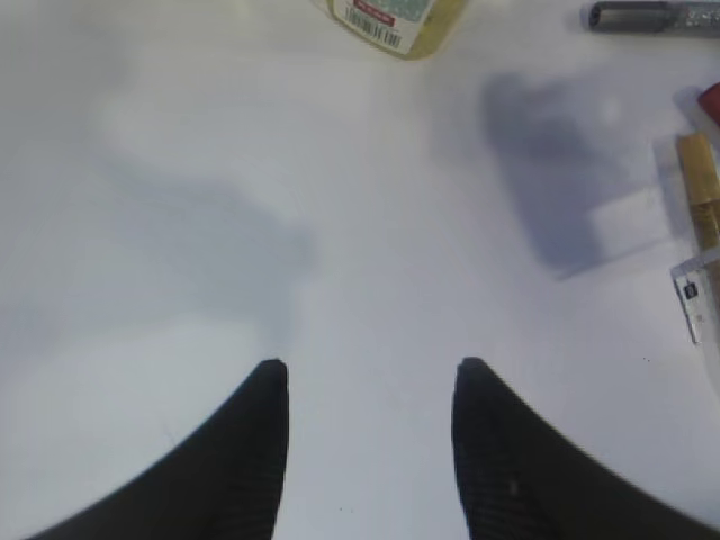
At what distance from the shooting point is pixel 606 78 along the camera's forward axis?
26.4 cm

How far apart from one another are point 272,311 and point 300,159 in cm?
7.2

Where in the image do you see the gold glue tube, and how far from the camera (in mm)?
(700, 179), 257 mm

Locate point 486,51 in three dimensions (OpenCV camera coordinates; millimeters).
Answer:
(59, -94, 261)

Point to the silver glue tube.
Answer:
(653, 15)

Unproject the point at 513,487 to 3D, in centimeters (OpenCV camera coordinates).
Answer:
(2.2, 3.4, 8.0)

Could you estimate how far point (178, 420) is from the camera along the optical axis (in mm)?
255

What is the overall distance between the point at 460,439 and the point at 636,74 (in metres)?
0.23

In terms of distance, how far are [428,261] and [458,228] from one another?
2.1 cm

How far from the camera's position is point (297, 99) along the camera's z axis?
10.13 inches

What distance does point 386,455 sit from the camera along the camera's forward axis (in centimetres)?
26.0

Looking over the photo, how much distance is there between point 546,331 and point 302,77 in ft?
0.54

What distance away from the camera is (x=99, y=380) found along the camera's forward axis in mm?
253

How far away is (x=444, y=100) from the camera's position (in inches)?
10.24

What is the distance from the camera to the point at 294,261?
0.843 feet

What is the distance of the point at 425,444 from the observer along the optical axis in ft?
0.86
